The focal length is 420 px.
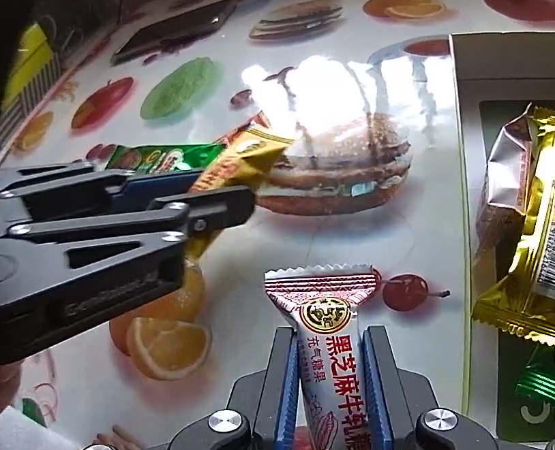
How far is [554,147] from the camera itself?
155 millimetres

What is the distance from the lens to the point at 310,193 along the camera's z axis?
22.6 centimetres

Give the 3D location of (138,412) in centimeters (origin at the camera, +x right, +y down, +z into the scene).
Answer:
(-7.0, 9.1, 18.3)

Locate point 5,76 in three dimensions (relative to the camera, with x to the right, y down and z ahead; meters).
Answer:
(-0.071, -0.038, 0.087)

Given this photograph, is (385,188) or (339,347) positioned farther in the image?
(385,188)

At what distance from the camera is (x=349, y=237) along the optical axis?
0.654 feet

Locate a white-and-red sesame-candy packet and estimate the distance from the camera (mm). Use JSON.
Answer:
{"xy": [331, 367], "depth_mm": 106}

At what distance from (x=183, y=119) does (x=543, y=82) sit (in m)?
0.263

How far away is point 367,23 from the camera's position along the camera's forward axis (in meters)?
0.326

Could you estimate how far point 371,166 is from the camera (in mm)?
222

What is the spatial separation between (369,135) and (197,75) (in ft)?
0.658

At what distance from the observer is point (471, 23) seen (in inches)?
11.03

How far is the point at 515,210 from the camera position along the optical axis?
14.3 cm

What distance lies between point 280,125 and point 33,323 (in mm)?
209

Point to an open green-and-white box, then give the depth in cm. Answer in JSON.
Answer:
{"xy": [464, 177], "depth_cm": 18.3}

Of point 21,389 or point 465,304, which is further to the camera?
point 21,389

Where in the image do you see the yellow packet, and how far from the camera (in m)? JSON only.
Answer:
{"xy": [246, 156], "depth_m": 0.201}

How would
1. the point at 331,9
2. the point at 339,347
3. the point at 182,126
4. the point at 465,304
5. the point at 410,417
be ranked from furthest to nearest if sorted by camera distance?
1. the point at 331,9
2. the point at 182,126
3. the point at 465,304
4. the point at 339,347
5. the point at 410,417

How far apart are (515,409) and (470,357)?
0.028 metres

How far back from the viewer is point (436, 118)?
0.747 feet
